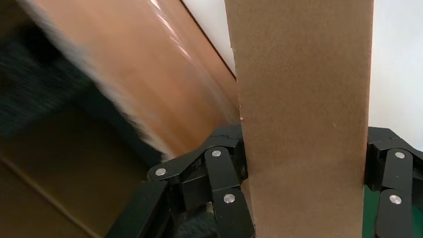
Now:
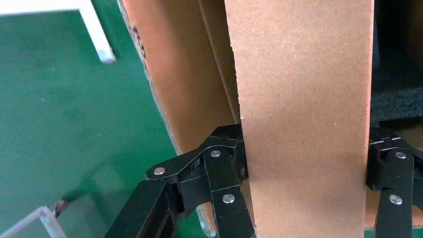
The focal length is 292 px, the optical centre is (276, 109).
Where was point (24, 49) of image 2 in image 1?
out of view
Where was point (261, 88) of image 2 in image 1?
moved
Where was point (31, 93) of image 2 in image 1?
out of view
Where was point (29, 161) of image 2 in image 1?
out of view
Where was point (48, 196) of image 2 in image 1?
out of view
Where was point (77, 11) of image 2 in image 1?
out of view
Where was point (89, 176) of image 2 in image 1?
out of view
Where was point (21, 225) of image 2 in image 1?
out of view
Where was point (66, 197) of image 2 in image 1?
out of view
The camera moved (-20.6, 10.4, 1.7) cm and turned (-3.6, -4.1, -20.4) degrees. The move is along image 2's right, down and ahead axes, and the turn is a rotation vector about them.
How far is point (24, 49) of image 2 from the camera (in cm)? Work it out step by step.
In image 1: out of view, so can't triangulate
Depth by eye ≈ 141.3 cm
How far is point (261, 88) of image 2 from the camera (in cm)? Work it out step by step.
In image 1: it moved, so can't triangulate
Depth by eye ≈ 12.6 cm
